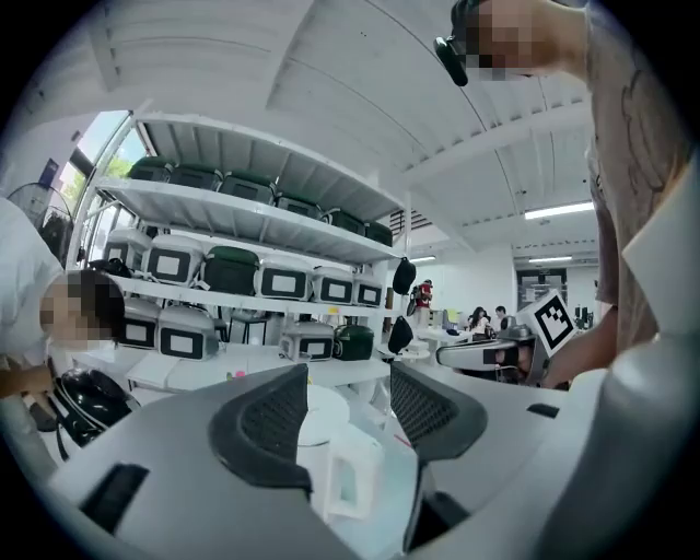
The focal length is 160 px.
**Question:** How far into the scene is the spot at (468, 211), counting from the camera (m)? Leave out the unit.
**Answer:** 2.66

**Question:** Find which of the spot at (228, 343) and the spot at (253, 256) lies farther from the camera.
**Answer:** spot at (228, 343)

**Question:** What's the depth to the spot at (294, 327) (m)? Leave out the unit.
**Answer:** 1.07

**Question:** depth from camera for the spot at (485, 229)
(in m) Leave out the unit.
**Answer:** 2.85

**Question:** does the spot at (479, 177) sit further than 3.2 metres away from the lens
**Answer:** No.

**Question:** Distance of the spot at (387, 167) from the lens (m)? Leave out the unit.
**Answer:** 1.98

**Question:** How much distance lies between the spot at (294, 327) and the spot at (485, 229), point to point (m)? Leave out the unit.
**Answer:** 3.95

